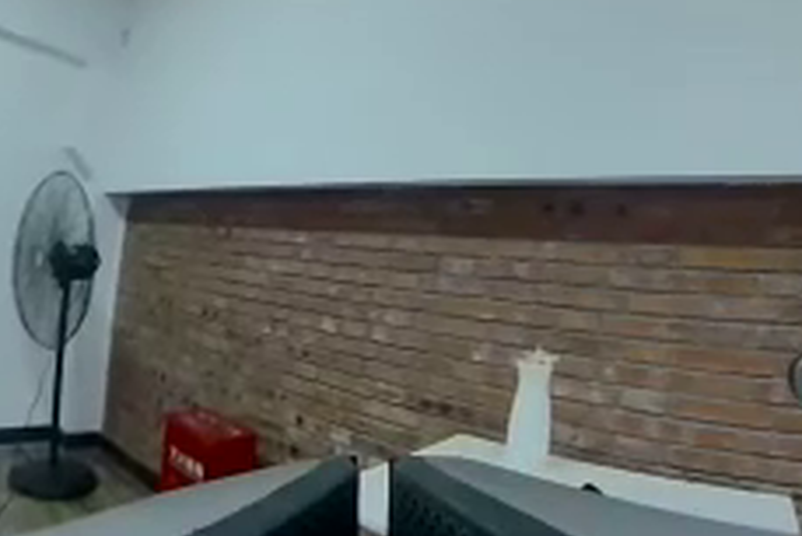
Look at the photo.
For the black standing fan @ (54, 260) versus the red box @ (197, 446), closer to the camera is the red box.
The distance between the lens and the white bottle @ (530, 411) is 109.8 cm.
